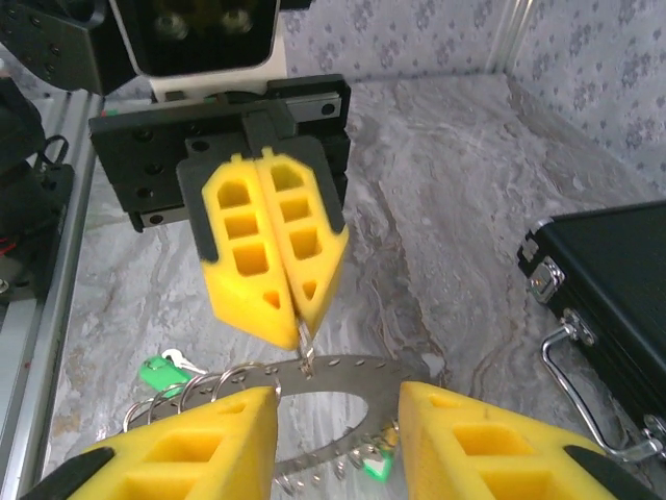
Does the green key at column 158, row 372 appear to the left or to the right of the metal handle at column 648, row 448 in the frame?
left

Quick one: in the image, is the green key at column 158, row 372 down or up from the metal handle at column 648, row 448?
up

